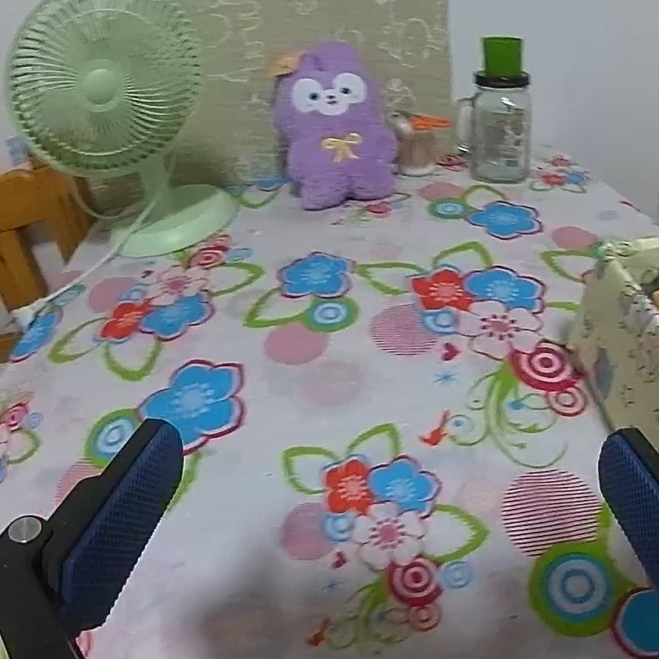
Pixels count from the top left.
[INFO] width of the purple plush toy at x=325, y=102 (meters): 0.127
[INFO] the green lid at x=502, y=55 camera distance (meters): 0.564
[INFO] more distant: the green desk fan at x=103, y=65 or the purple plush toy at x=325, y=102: purple plush toy
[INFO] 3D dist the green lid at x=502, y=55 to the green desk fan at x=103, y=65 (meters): 0.452
